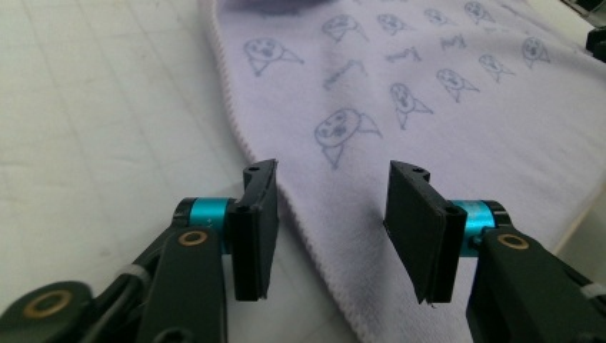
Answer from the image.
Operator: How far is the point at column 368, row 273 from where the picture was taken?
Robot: Relative to the camera, the point at column 368, row 273 sits at a depth of 9.1 cm.
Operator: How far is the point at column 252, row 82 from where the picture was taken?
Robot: Relative to the camera, the point at column 252, row 82 sits at a depth of 12.4 cm.
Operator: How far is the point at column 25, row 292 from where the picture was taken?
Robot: Relative to the camera, the point at column 25, row 292 sits at a depth of 7.8 cm.
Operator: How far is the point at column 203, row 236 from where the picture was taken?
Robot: Relative to the camera, the point at column 203, row 236 sits at a depth of 6.9 cm.
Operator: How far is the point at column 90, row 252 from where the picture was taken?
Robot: Relative to the camera, the point at column 90, row 252 sits at a depth of 8.7 cm.
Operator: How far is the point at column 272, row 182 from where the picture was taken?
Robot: Relative to the camera, the point at column 272, row 182 sits at a depth of 8.4 cm.
